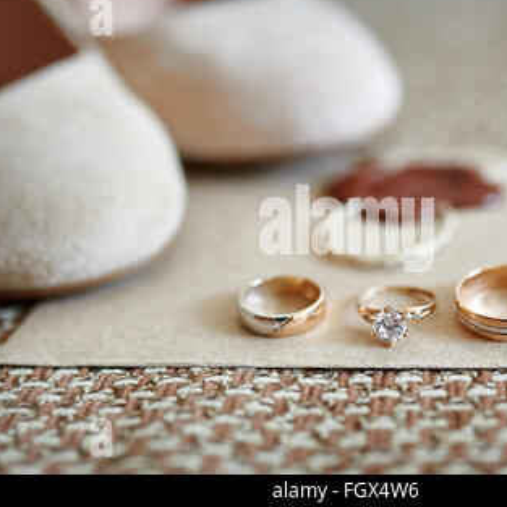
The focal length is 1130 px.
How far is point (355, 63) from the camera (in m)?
0.336
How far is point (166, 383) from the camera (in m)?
0.238
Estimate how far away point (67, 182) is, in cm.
26.4
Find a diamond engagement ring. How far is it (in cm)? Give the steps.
Position in the image: (394, 316)
Opposite edges: (362, 318), (434, 300)
Span in the image = √((434 - 362)² + (318 - 300)²) = 74 px
Real span ≈ 1.6 cm
Depth = focal length · real span / span in the image = 1130 · 1.6 / 74 = 24.4 cm
